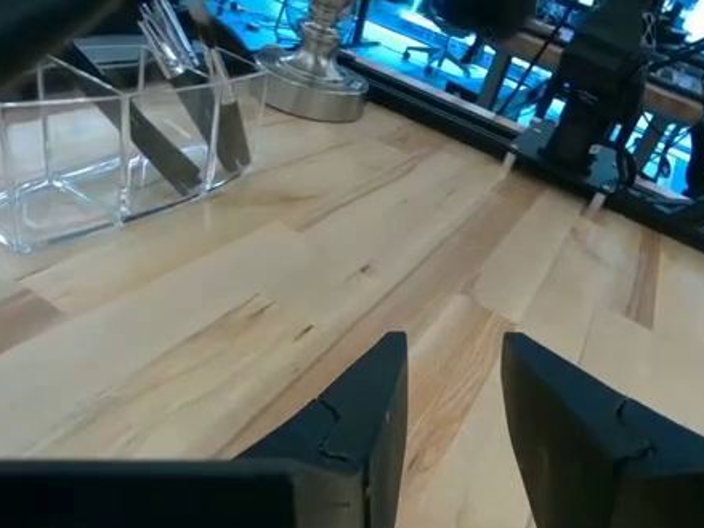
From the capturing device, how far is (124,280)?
285mm

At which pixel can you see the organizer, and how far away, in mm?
(105, 158), 384 mm

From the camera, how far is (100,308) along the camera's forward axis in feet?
0.867

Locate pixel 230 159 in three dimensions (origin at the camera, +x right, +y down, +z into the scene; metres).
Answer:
(-0.087, -0.075, 0.389)

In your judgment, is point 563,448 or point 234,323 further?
point 234,323

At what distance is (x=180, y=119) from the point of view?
0.371 metres

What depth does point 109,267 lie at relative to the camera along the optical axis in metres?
0.291

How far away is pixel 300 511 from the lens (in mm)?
37

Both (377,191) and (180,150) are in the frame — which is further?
(377,191)

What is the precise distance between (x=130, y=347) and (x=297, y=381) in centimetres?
7.7

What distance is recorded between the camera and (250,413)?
0.233 meters

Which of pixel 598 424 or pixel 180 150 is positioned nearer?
pixel 598 424

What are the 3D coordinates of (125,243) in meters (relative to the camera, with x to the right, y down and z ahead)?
(-0.127, -0.012, 0.311)

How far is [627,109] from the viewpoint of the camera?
52.2 cm

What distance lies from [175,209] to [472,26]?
21.8cm

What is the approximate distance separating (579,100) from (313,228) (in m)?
0.346

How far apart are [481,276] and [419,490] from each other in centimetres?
18.9

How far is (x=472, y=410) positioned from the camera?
0.260m
